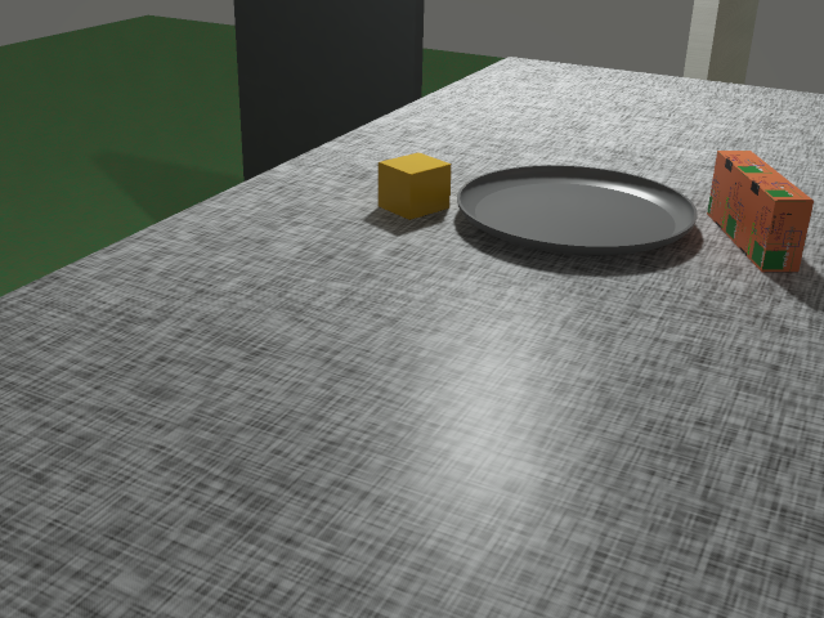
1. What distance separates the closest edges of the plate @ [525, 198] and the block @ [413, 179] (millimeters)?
about 8 millimetres
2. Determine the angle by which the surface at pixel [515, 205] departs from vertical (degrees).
about 90°
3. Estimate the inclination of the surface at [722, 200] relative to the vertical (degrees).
about 0°
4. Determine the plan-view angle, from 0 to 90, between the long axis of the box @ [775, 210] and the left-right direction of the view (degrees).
about 87°
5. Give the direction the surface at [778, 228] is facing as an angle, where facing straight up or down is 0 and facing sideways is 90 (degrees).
about 90°
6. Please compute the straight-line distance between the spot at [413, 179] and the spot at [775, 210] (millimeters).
about 324 millimetres
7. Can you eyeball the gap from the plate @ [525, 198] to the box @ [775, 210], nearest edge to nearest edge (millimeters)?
about 23 millimetres
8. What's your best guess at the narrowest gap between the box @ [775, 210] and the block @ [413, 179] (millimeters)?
about 257 millimetres
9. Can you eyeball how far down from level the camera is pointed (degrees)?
about 26°
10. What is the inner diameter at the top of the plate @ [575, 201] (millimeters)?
about 224 millimetres
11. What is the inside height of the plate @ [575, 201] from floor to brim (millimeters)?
about 14 millimetres
